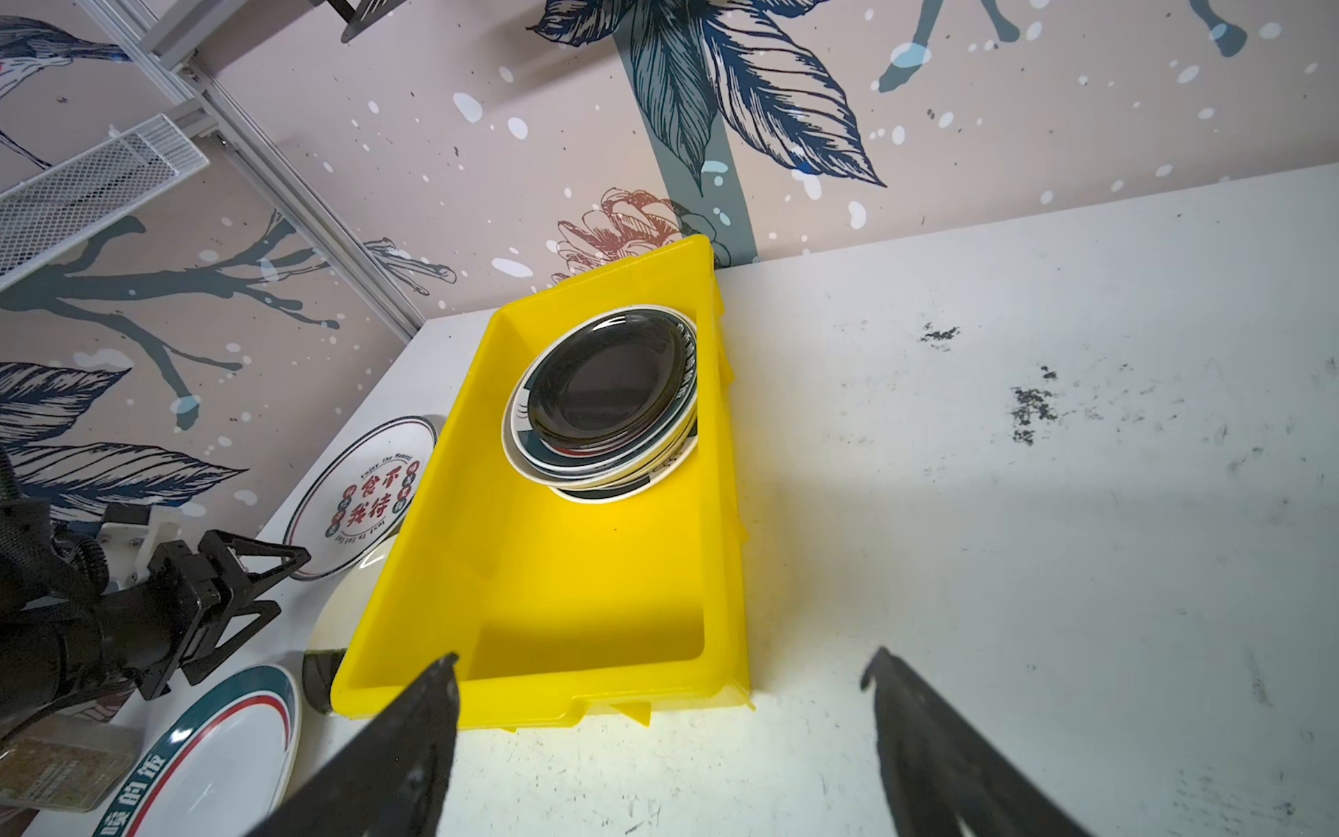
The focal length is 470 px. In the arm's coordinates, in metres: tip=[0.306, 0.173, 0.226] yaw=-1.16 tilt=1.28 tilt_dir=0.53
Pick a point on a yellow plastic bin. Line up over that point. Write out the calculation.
Yellow plastic bin: at (583, 605)
Going straight down, the gripper lands at: (824, 820)
Gap right in the picture ≈ -0.149 m
Gap up in the picture ≈ 0.127 m
Picture right, in the arm's axes = (cos(yaw), sin(yaw)) = (cos(-1.16), sin(-1.16)) = (0.399, -0.917)
Picture up, in the arm's axes = (-sin(yaw), cos(yaw)) = (0.917, 0.399)
Move = gap right * picture right + gap up * picture up = -0.149 * (0.399, -0.917) + 0.127 * (0.917, 0.399) = (0.057, 0.187) m
Target = tip + move = (0.306, 0.173) + (0.057, 0.187) = (0.363, 0.360) m
Distance to move = sqrt(0.057^2 + 0.187^2) = 0.195 m
Already lined up (within 0.02 m)? 0.195 >= 0.02, so no
